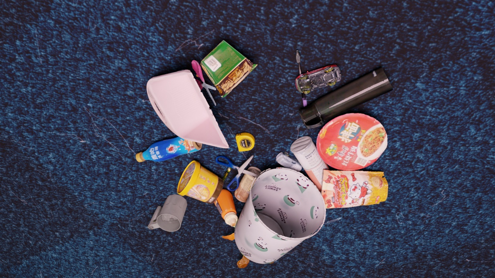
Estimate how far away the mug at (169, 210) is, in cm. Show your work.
Opposite edges: (179, 195), (163, 229)
Real size ≈ 13.5 cm
Size in the image = √((179 - 163)² + (229 - 195)²) = 38 px
Focal length ≈ 350 px
Distance from the camera = focal length × real size / size in the image = 350 × 13.5 / 38 = 124.3 cm
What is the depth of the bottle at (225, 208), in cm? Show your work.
Opposite edges: (219, 193), (236, 222)
Real size ≈ 11.0 cm
Size in the image = √((236 - 219)² + (222 - 193)²) = 34 px
Distance from the camera = focal length × real size / size in the image = 350 × 11.0 / 34 = 113.2 cm
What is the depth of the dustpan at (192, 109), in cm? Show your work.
Opposite edges: (182, 70), (224, 148)
Real size ≈ 23.9 cm
Size in the image = √((224 - 182)² + (148 - 70)²) = 89 px
Distance from the camera = focal length × real size / size in the image = 350 × 23.9 / 89 = 94.0 cm
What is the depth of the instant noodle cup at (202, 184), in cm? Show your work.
Opposite edges: (181, 174), (219, 193)
Real size ≈ 13.7 cm
Size in the image = √((219 - 181)² + (193 - 174)²) = 42 px
Distance from the camera = focal length × real size / size in the image = 350 × 13.7 / 42 = 114.2 cm
